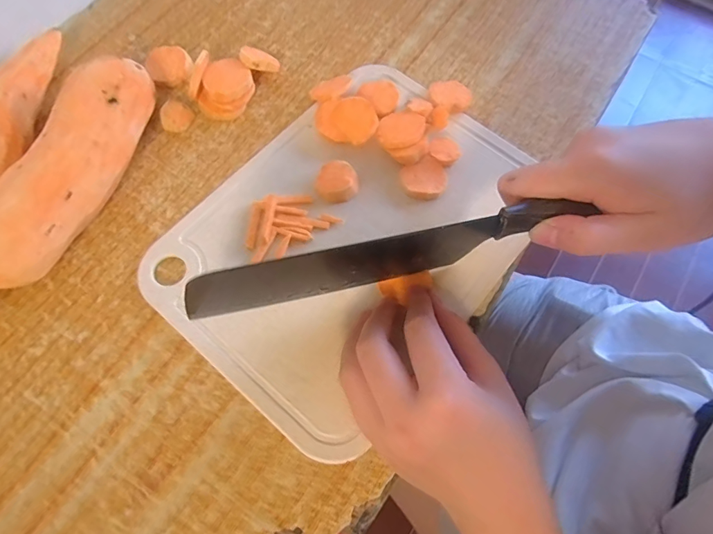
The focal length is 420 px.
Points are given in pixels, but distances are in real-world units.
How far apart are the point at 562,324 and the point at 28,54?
489 mm

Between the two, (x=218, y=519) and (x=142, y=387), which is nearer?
(x=218, y=519)

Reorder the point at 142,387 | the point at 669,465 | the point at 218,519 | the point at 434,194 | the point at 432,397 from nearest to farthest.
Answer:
the point at 432,397, the point at 218,519, the point at 142,387, the point at 434,194, the point at 669,465

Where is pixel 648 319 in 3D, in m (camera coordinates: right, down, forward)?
(0.265, 0.048, 0.379)

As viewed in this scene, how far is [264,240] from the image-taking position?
0.854 feet

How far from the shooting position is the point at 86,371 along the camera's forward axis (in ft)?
0.769

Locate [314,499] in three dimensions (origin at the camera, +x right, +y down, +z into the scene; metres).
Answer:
(-0.022, 0.121, 0.217)

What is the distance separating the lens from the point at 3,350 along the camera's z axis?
235 mm

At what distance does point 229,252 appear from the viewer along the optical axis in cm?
25.8

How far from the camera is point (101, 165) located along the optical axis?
9.69 inches

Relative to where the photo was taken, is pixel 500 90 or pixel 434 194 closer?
pixel 434 194

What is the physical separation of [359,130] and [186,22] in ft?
0.552

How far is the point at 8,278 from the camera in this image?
22.6 centimetres

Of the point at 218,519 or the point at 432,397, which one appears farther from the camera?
the point at 218,519

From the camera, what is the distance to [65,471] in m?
0.215

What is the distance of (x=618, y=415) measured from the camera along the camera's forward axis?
34.2 cm

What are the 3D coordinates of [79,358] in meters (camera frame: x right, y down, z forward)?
(-0.157, 0.052, 0.237)

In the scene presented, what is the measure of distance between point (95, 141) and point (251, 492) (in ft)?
0.705

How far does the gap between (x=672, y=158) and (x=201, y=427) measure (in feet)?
0.879

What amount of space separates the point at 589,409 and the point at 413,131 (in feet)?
0.907

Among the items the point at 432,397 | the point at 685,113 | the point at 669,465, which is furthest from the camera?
the point at 685,113

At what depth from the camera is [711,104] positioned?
980 mm
